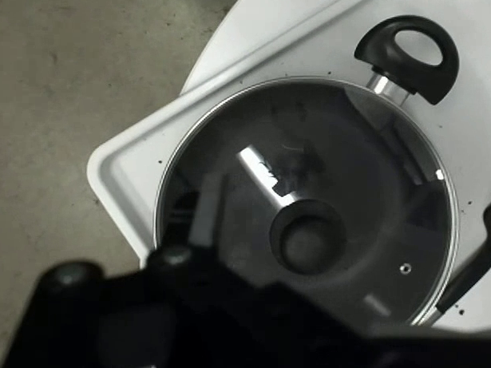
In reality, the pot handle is 8.0 cm wide.
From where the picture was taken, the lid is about 51.5 cm away.
